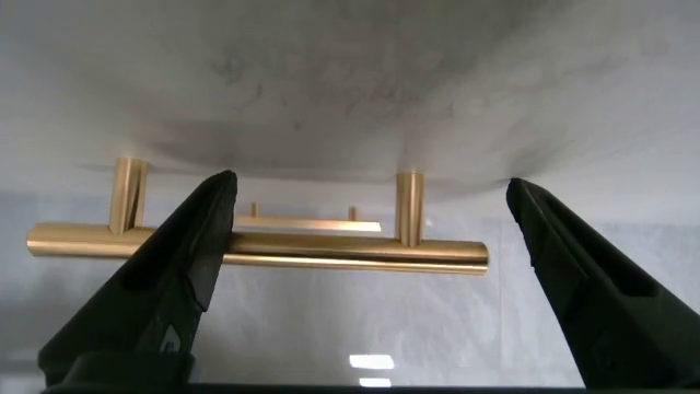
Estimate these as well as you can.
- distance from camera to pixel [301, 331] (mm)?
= 507
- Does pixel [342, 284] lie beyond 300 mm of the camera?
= Yep.
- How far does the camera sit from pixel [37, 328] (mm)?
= 487
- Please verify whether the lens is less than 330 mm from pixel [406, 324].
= Nope.
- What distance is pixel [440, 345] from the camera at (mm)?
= 519
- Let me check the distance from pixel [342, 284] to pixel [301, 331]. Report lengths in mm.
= 88
